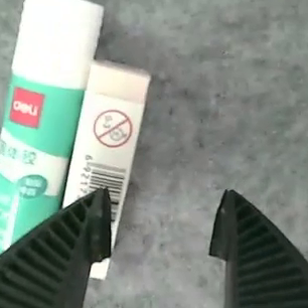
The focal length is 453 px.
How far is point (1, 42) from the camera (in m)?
0.137
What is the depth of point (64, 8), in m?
0.119
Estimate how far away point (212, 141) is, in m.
0.140
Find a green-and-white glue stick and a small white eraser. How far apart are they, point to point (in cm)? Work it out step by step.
Green-and-white glue stick: pixel (41, 129), depth ≈ 12.4 cm
Small white eraser: pixel (110, 156), depth ≈ 13.0 cm
Difference in the image plane ≈ 2.0 cm
Depth difference = 13.0 − 12.4 = 0.6 cm
Total distance = √(difference in the image plane² + depth difference²) = √(2.0² + 0.6²) = 2.1 cm
